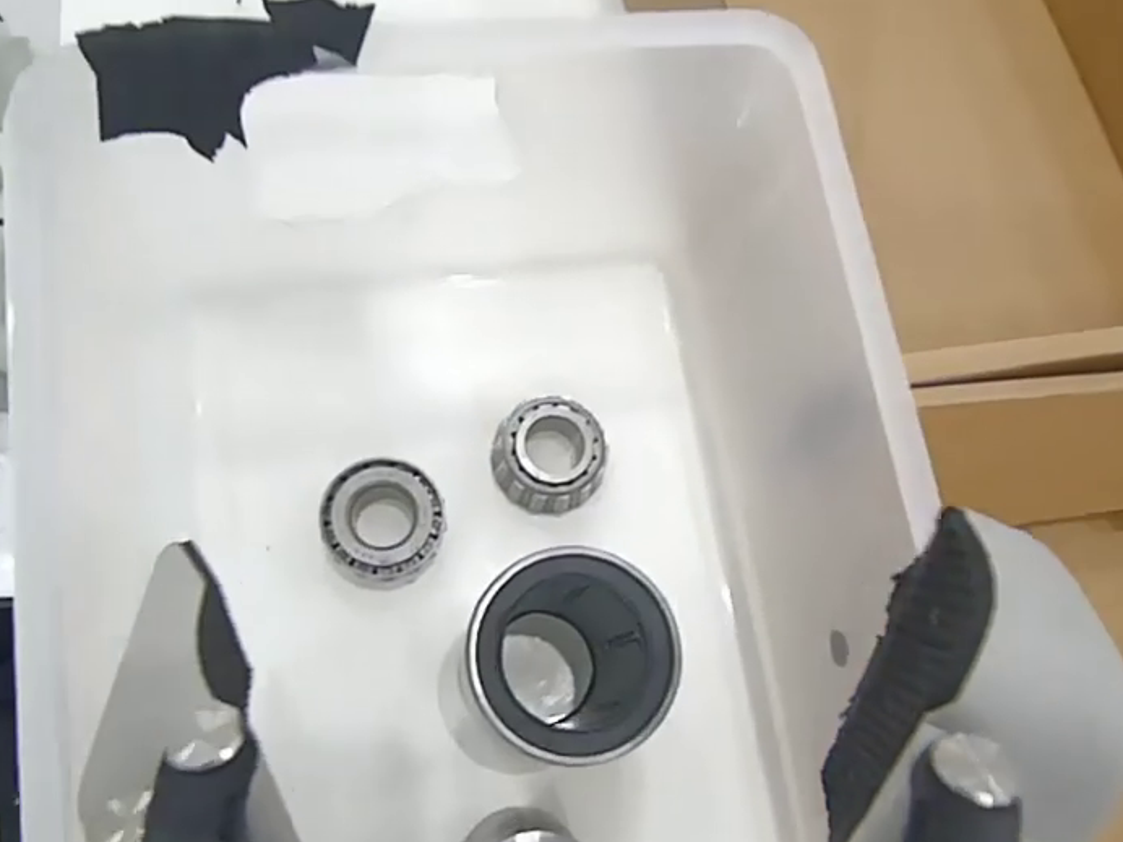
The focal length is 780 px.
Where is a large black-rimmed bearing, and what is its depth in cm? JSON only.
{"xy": [573, 614], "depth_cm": 20.7}
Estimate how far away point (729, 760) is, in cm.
24.8
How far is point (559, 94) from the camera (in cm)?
20.4
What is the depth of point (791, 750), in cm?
24.3
